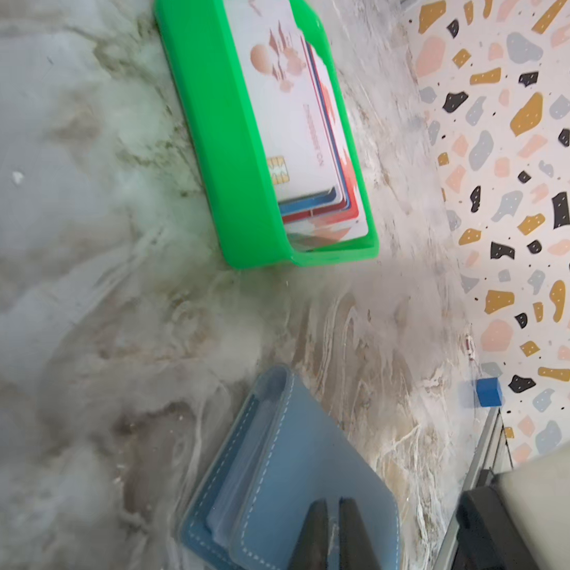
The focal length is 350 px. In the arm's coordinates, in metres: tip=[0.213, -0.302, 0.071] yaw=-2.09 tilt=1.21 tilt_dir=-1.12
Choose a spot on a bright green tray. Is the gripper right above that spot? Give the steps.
Bright green tray: at (219, 160)
Going straight down, the gripper lands at: (213, 513)
Error right in the picture ≈ -0.029 m
Error up in the picture ≈ 0.119 m
Picture right, in the arm's axes = (cos(yaw), sin(yaw)) = (cos(-2.09), sin(-2.09)) = (-0.496, -0.868)
Picture up, in the arm's axes = (-sin(yaw), cos(yaw)) = (0.868, -0.496)
Move = error right × picture right + error up × picture up = -0.029 × (-0.496, -0.868) + 0.119 × (0.868, -0.496) = (0.118, -0.034) m
Target = tip + move = (0.213, -0.302) + (0.118, -0.034) = (0.331, -0.336) m
Length of the move = √(0.118² + (-0.034)²) = 0.123 m
Lined up (within 0.02 m)? 0.123 ≥ 0.02, so no
